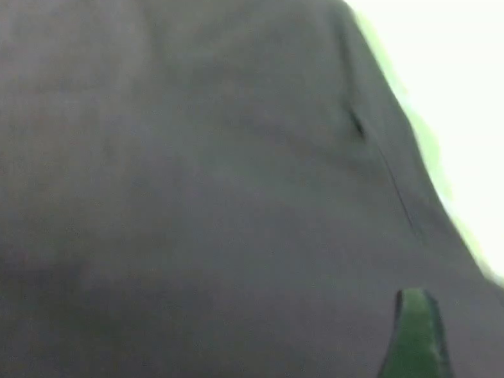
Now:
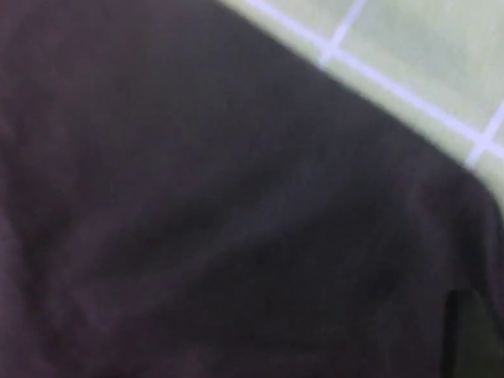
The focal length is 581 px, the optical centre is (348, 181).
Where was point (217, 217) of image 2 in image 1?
[244, 18]
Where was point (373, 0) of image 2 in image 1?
out of view
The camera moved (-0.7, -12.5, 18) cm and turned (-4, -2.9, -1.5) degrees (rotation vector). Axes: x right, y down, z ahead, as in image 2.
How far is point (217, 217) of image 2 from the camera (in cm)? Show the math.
Same point in image 1: (244, 18)
Lens distortion: small
With the camera's turn undone = (244, 18) rotated by (4, 2.9, 1.5) degrees = (277, -28)
Parallax in y = -28 - 217 = -245 px
Pixels from centre = -28 - 181 = -209 px
Depth = (focal length · move down - pixels from centre · move ahead) / parallax = (581 · (-12.5) - (-209) · 18) / (-245) = (-7262.5 - (-3762)) / (-245) = -3500.5 / (-245) = 14.3 cm
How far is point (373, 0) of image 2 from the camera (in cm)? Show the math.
Same point in image 1: out of view, so can't triangulate
Estimated depth ≈ 15.4 cm
